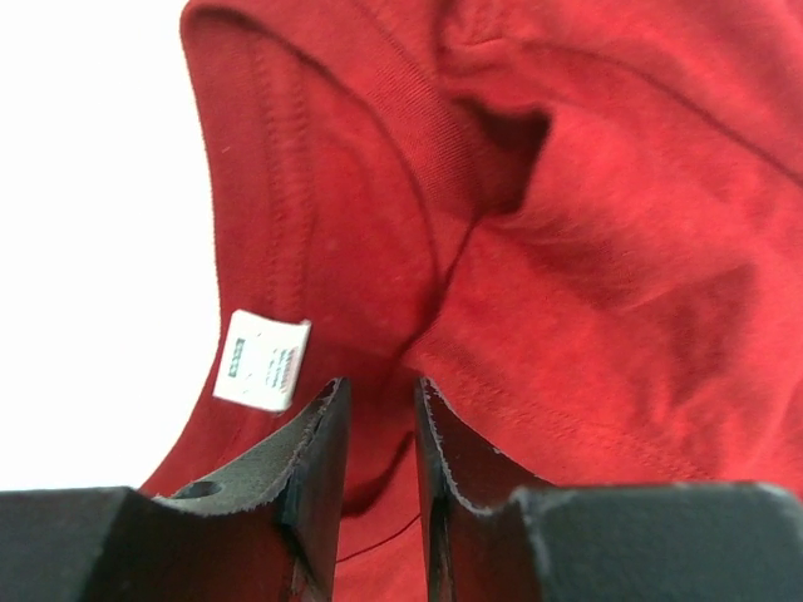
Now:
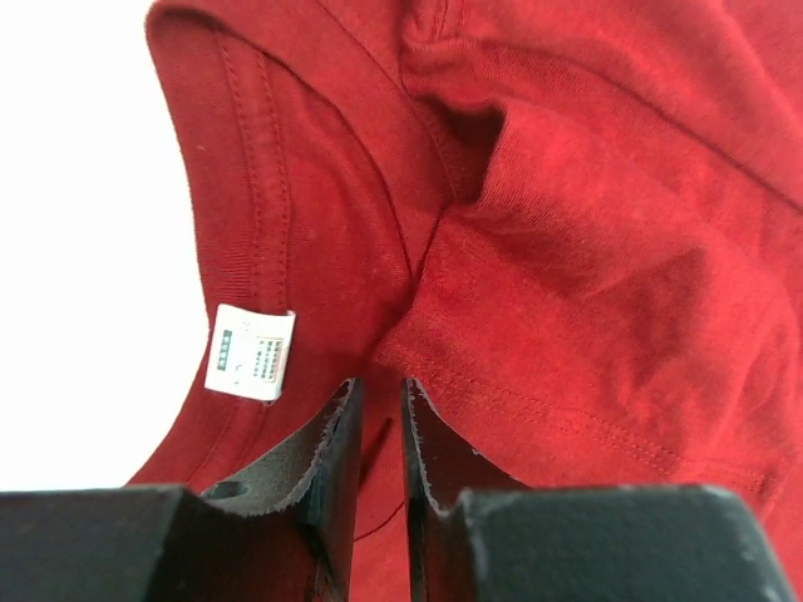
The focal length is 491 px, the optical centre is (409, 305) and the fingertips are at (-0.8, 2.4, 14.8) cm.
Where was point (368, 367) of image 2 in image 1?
[388, 378]
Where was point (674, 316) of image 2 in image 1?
[718, 334]
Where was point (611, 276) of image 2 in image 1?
[653, 290]
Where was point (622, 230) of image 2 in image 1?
[670, 242]
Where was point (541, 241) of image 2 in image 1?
[582, 252]
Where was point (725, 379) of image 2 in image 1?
[768, 400]
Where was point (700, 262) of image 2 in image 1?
[751, 278]
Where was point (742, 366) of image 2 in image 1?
[786, 387]
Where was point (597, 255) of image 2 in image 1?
[641, 267]
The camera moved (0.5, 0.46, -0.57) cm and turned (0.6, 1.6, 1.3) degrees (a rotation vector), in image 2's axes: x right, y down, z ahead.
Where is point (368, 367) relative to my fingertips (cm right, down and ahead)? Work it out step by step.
In image 1: (388, 378)
Lens distortion: small
With the camera's turn undone = (388, 378) rotated by (-0.6, -1.6, -1.3) degrees = (376, 384)
Disparity in y = 384 - 367 = 17 px
Pixels from centre = 384 - 305 = 79 px
Depth = (focal length * move down - pixels from centre * move ahead) / disparity = (491 * 0.46 - 79 * (-0.57)) / 17 = (225.86 - (-45.03)) / 17 = 270.89 / 17 = 15.9 cm
Right of the camera = (x - centre x) * depth / focal length = (368 - 409) * 15.9 / 491 = -1.3 cm
Down from the camera = (y - centre y) * depth / focal length = (367 - 305) * 15.9 / 491 = 2.0 cm
From the fingertips = (right, down, depth) - fingertips = (-1.3, 2.0, 15.9) - (-0.8, 2.4, 14.8) = (-0.5, -0.4, 1.1) cm
Would closing now pinch that exact spot? maybe
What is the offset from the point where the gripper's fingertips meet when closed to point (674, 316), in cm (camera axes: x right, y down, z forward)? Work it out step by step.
In image 1: (718, 334)
Lens distortion: small, but the point shifts too little to triangulate reliably
Depth ~ 15.1 cm
Right of the camera = (x - centre x) * depth / focal length = (674 - 409) * 15.1 / 491 = 8.1 cm
Down from the camera = (y - centre y) * depth / focal length = (316 - 305) * 15.1 / 491 = 0.3 cm
From the fingertips = (right, down, depth) - fingertips = (8.1, 0.3, 15.1) - (-0.8, 2.4, 14.8) = (8.9, -2.1, 0.3) cm
Would closing now pinch that exact spot? no
